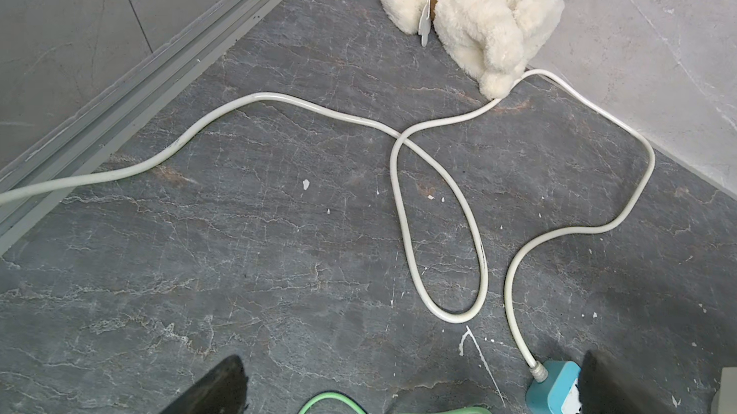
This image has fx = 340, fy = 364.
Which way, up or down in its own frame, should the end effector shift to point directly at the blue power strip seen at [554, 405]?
Down.
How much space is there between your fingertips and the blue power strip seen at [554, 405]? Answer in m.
0.253 meters.
